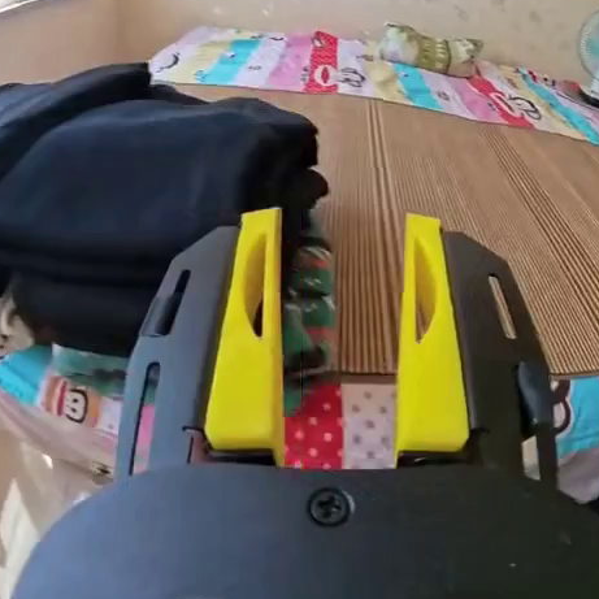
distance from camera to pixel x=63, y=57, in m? about 1.29 m
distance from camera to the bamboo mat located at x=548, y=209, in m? about 0.71 m
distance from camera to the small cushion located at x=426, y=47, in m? about 1.37 m
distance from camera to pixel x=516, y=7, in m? about 1.30 m
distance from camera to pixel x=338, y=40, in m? about 1.53 m
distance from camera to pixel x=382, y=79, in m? about 1.20 m
